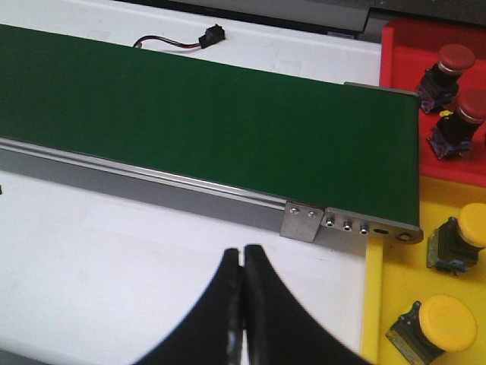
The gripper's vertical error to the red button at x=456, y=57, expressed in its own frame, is 4.6 centimeters up.
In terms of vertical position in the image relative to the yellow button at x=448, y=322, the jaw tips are further up.
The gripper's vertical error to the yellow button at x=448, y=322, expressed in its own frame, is 11.5 centimeters down.
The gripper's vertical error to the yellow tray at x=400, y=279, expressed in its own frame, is 14.4 centimeters down.
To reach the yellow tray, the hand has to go right.
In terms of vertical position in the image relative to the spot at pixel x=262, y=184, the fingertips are further down.
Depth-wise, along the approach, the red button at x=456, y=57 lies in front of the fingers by 32.5 centimeters.
